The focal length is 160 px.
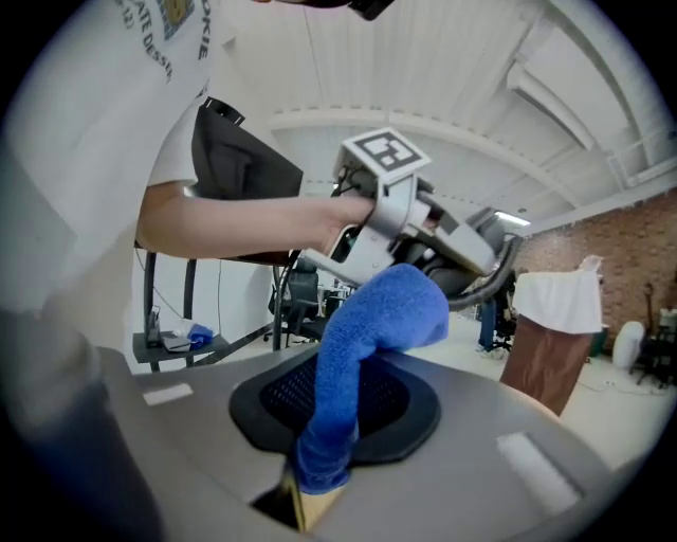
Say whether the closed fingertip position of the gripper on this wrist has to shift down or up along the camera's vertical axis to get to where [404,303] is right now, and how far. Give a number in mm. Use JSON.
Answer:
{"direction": "up", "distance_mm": 33}

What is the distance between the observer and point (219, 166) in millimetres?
600

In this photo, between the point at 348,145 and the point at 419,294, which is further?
the point at 348,145

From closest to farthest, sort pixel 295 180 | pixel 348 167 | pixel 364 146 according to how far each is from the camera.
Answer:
pixel 364 146 → pixel 348 167 → pixel 295 180

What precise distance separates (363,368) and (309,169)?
130.45 inches

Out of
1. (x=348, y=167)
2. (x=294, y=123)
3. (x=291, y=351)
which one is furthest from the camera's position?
(x=294, y=123)

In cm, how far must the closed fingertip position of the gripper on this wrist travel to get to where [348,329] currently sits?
3.4

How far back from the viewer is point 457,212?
2.940 meters

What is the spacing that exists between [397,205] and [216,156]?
3.109ft

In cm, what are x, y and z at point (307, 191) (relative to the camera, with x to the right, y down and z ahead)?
(-73.3, -166.9, 329.9)

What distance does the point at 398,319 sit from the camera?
0.272 ft

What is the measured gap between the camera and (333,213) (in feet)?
0.460

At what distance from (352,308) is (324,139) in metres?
2.636

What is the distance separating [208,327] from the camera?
116.9 centimetres

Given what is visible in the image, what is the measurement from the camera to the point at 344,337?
0.263ft

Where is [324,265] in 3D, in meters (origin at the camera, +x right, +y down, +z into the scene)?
(-0.014, -0.001, 0.132)

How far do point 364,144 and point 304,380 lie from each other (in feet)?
0.615

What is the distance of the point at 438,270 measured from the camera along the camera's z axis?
13.7 cm

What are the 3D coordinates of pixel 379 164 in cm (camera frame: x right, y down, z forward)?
(3.2, -8.5, 11.8)

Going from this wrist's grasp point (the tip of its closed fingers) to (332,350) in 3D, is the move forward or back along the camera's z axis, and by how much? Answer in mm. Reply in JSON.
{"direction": "back", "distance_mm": 27}

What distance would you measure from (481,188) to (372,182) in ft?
11.686

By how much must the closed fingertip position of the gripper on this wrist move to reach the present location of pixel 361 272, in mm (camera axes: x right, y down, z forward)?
(24, -48, 23)

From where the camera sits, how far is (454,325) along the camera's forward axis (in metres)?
3.214

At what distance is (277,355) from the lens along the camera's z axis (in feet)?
0.257

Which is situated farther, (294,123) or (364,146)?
(294,123)

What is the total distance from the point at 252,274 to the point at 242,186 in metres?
1.367

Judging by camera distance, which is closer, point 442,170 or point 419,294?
point 419,294
